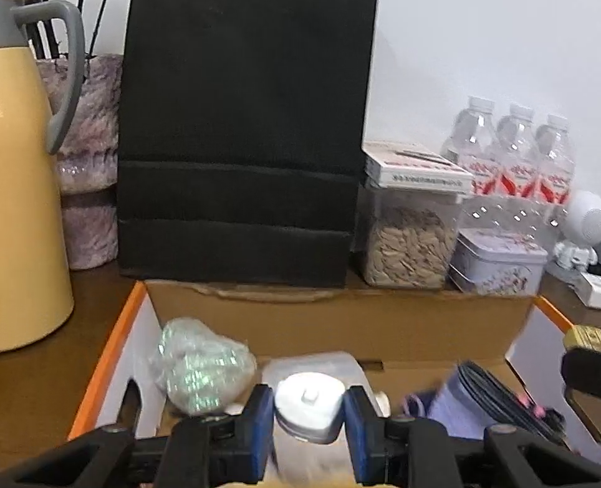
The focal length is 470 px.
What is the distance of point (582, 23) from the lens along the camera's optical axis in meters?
0.525

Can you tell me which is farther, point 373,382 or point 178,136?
point 178,136

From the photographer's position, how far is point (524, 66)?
55.0 cm

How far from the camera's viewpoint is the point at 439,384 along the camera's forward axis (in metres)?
0.352

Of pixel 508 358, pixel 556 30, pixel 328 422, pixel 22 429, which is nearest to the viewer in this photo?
pixel 328 422

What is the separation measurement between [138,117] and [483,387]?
0.401 meters

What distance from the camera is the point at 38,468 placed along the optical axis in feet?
0.235

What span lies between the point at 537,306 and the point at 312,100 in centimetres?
28.8

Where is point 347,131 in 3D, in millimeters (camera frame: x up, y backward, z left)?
(113, -456, -47)

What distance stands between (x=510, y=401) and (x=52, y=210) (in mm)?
384

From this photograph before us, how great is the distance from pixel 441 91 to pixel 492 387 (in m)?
0.425

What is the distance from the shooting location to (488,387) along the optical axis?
257 mm

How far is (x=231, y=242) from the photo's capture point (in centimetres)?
49.2

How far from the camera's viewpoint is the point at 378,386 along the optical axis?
1.143 feet

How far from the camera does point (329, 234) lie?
0.492 meters

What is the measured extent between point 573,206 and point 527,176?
0.097m

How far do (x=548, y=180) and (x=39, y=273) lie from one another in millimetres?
602

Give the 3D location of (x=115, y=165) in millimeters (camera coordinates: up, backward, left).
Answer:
(88, -471, 200)

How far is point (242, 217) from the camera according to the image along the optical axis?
1.593ft

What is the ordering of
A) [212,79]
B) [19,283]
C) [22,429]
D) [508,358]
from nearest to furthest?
1. [22,429]
2. [19,283]
3. [508,358]
4. [212,79]

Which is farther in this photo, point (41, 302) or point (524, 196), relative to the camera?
point (524, 196)

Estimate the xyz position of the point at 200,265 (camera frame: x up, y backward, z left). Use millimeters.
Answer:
(-23, -498, 109)

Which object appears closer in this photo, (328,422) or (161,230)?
(328,422)
